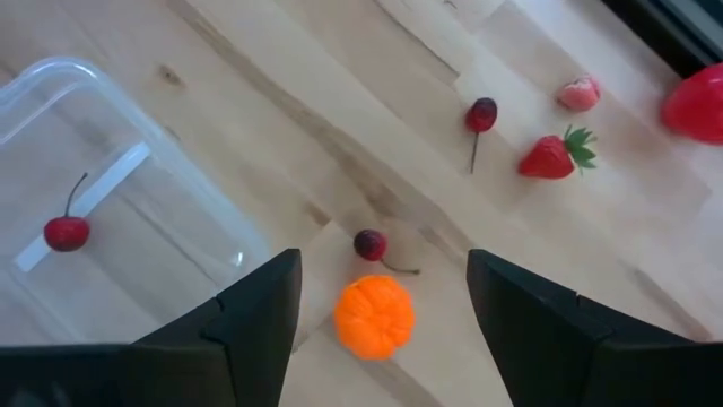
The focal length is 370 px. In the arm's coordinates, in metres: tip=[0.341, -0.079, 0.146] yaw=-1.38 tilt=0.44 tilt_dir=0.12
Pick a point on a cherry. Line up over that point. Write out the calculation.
Cherry: at (369, 243)
Where the gripper would land: (369, 246)
Offset right in the picture ≈ 0.000 m
Offset up in the picture ≈ 0.002 m
Picture right, in the arm's axes = (cos(yaw), sin(yaw)) = (cos(-1.38), sin(-1.38)) = (0.190, -0.982)
Picture up, in the arm's axes = (-sin(yaw), cos(yaw)) = (0.982, 0.190)
Move = offset right · picture right + offset up · picture up = 0.000 · (0.190, -0.982) + 0.002 · (0.982, 0.190) = (0.002, 0.000) m
Goal = tip + move = (0.341, -0.079) + (0.002, 0.000) = (0.343, -0.079) m
Distance to move = √(0.002² + 0.000²) = 0.002 m
Lined up before moving (within 0.02 m)? 0.002 < 0.02, so yes
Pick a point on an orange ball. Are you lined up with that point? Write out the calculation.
Orange ball: at (375, 317)
Where the gripper would land: (369, 246)
Offset right in the picture ≈ 0.003 m
Offset up in the picture ≈ -0.042 m
Picture right, in the arm's axes = (cos(yaw), sin(yaw)) = (cos(-1.38), sin(-1.38)) = (0.190, -0.982)
Picture up, in the arm's axes = (-sin(yaw), cos(yaw)) = (0.982, 0.190)
Move = offset right · picture right + offset up · picture up = 0.003 · (0.190, -0.982) + (-0.042) · (0.982, 0.190) = (-0.041, -0.011) m
Goal = tip + move = (0.341, -0.079) + (-0.041, -0.011) = (0.300, -0.090) m
Distance to move = √((-0.041)² + (-0.011)²) = 0.042 m
Lined up (within 0.02 m)? 0.042 ≥ 0.02, so no
